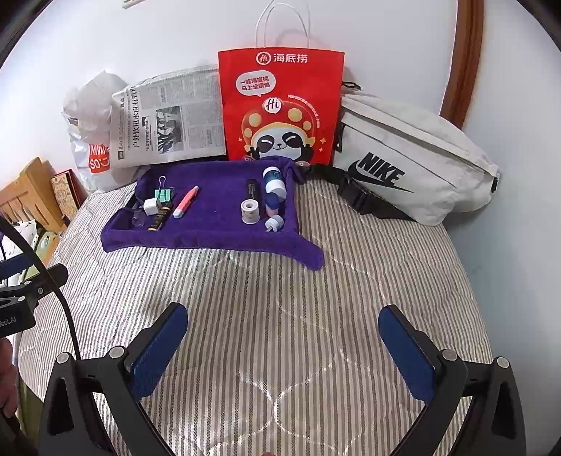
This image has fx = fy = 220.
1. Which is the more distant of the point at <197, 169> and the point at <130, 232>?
The farther one is the point at <197, 169>.
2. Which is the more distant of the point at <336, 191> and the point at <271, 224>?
The farther one is the point at <336, 191>.
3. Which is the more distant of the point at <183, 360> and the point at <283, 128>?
The farther one is the point at <283, 128>.
